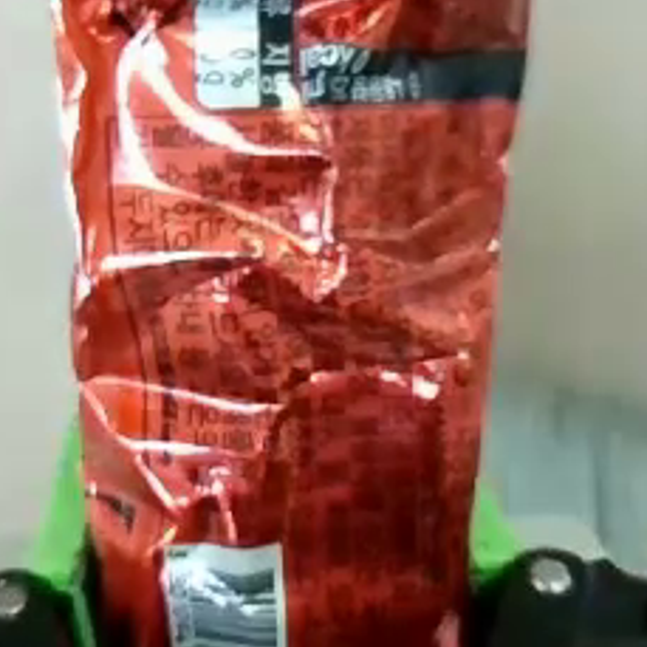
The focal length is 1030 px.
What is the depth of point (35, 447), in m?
0.36
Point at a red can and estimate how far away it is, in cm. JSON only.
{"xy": [275, 264], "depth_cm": 9.8}
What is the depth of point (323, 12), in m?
0.09
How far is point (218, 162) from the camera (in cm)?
9.6
